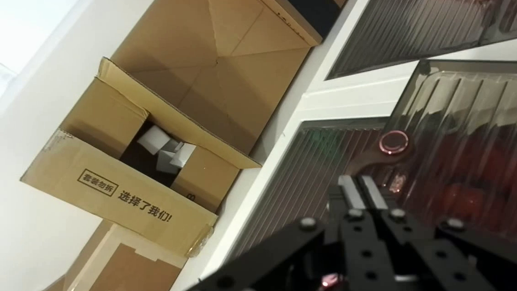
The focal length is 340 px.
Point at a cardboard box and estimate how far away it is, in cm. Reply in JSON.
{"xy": [76, 171], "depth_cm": 88.1}
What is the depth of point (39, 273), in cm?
108.2
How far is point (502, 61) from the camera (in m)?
0.220
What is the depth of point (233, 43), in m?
1.095
